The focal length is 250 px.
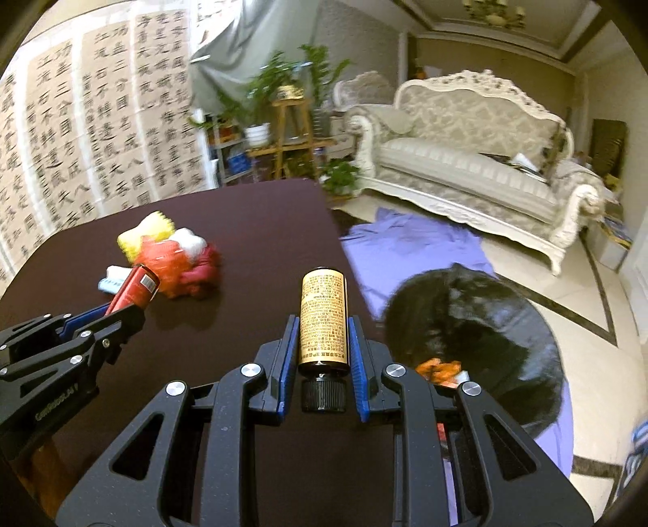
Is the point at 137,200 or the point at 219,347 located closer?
the point at 219,347

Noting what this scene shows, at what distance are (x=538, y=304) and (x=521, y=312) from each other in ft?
3.446

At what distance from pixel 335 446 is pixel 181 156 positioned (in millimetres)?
1333

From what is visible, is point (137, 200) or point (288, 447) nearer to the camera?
point (288, 447)

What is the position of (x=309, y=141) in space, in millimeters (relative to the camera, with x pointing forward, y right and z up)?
(1342, -92, 711)

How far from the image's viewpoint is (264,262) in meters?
0.255

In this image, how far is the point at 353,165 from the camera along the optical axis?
1.623 metres

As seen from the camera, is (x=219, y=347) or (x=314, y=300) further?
(x=219, y=347)

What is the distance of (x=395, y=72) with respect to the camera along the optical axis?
11.027 ft

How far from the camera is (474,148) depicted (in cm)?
155.0

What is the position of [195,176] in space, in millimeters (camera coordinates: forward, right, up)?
(1139, -690, 454)

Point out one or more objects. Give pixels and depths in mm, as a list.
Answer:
- red bottle (135, 288): 122 mm
- cream sofa (478, 161): 1209 mm
- black trash bag (478, 324): 316 mm
- purple cloth (405, 251): 1278 mm
- tan-labelled bottle (322, 318): 104 mm
- plant stand (280, 148): 1306 mm

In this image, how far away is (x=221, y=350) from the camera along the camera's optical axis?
17.1 centimetres

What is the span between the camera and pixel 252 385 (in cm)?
7.0

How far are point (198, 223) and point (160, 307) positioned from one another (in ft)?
0.538

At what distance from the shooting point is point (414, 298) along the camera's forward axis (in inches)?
12.92

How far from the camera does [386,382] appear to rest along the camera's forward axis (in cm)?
7.3

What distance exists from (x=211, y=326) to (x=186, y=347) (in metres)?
0.029
